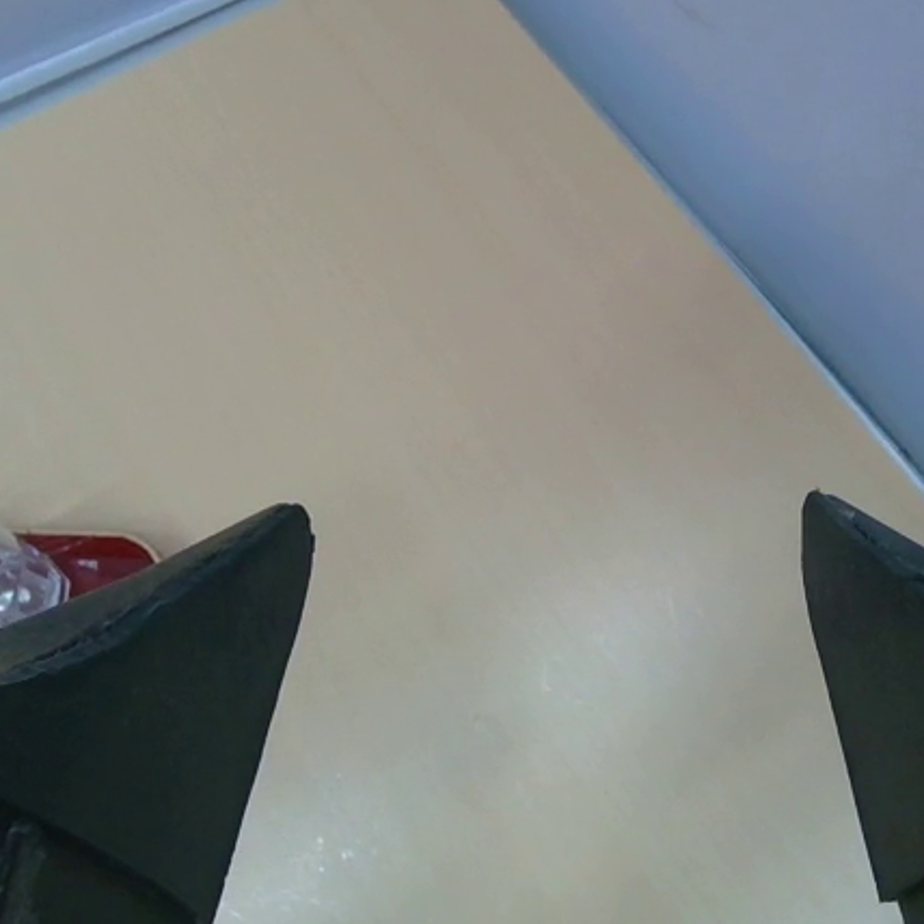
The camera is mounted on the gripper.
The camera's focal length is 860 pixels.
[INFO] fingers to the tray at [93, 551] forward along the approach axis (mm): 110
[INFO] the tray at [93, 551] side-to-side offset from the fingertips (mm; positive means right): -207
